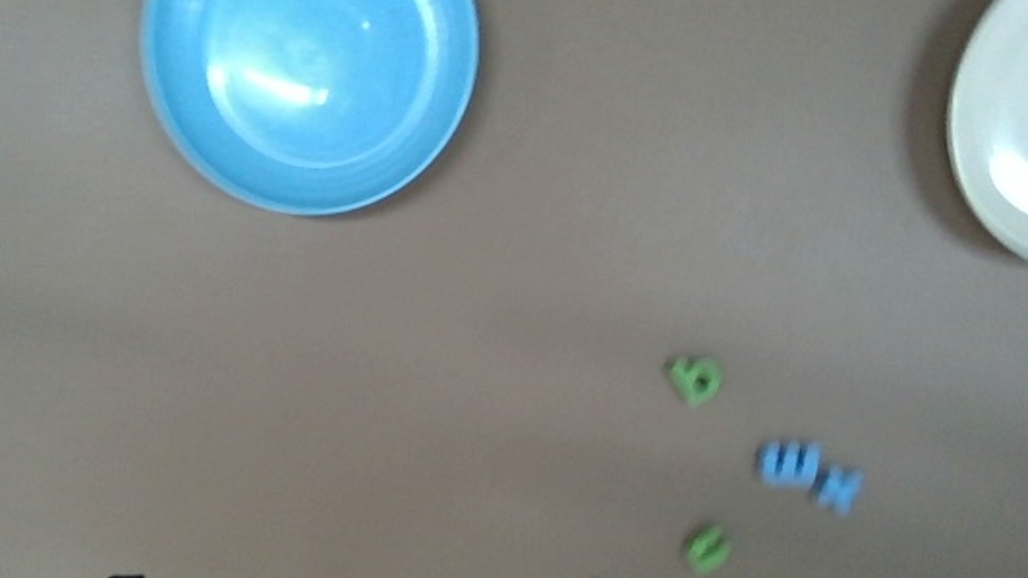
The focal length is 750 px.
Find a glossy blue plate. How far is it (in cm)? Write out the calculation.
Position in the image: (314, 18)
Edges: (143, 39), (478, 39)
Apparent size = 478 - 143 = 335 px
Real size ~ 19.9 cm
Depth = focal length * real size / apparent size = 750 * 19.9 / 335 = 44.6 cm
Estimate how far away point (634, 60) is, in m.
0.47
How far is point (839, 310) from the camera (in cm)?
49.5
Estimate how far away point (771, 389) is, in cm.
50.5
